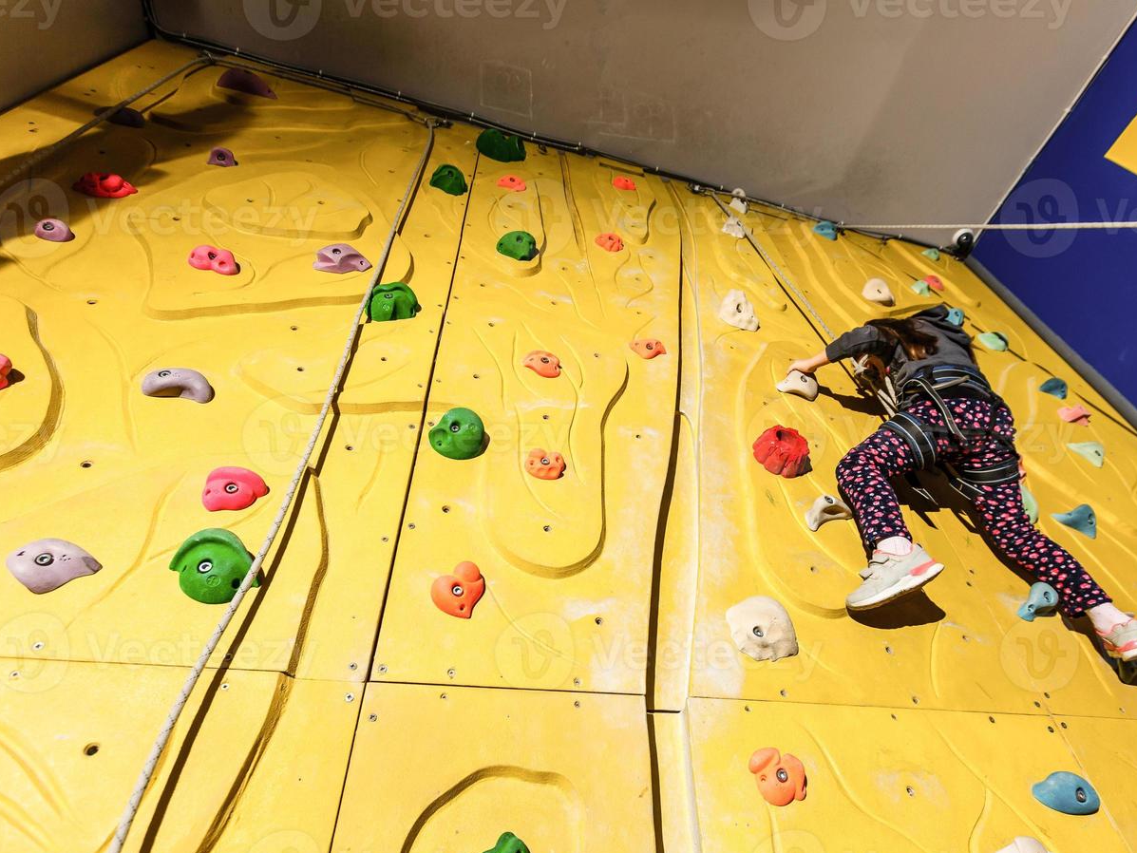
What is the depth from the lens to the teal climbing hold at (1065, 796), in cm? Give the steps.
Edge pixels: (1032, 785), (1100, 806)
Real size across the view ≈ 16.2 cm
Size in the image = √((1100 − 1032)² + (806 − 785)²) = 71 px
Focal length ≈ 700 px
Distance = focal length × real size / size in the image = 700 × 16.2 / 71 = 159.7 cm
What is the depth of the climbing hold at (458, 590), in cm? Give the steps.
Edge pixels: (472, 562), (443, 613)
Real size across the view ≈ 13.1 cm
Size in the image = √((472 − 443)² + (613 − 562)²) = 59 px
Distance = focal length × real size / size in the image = 700 × 13.1 / 59 = 155.4 cm
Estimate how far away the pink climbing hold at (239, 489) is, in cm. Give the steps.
Edge pixels: (201, 492), (269, 489)
Real size across the view ≈ 15.7 cm
Size in the image = √((269 − 201)² + (492 − 489)²) = 68 px
Distance = focal length × real size / size in the image = 700 × 15.7 / 68 = 161.6 cm
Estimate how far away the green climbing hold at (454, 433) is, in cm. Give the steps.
Edge pixels: (428, 437), (488, 437)
Real size across the view ≈ 16.0 cm
Size in the image = 488 − 428 = 60 px
Distance = focal length × real size / size in the image = 700 × 16.0 / 60 = 186.7 cm
